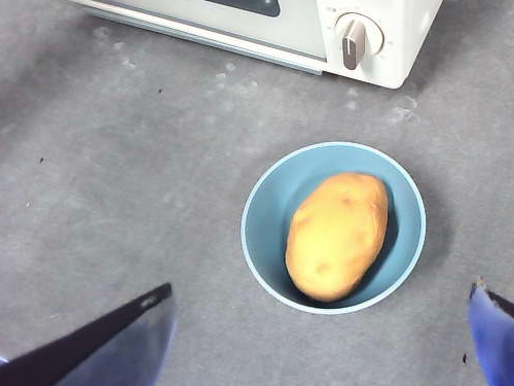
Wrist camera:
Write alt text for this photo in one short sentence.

A yellowish-brown, potato-like object sits in a round blue bowl on a mottled grey surface, near a white appliance with a knob.

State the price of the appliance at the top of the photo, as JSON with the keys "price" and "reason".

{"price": null, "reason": "The photo doesn't show what the appliance cost, so I can't tell."}

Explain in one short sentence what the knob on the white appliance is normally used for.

It is normally turned by hand to adjust a setting on the appliance.

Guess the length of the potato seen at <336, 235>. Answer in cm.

9.1

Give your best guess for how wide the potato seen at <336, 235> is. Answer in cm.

6.5

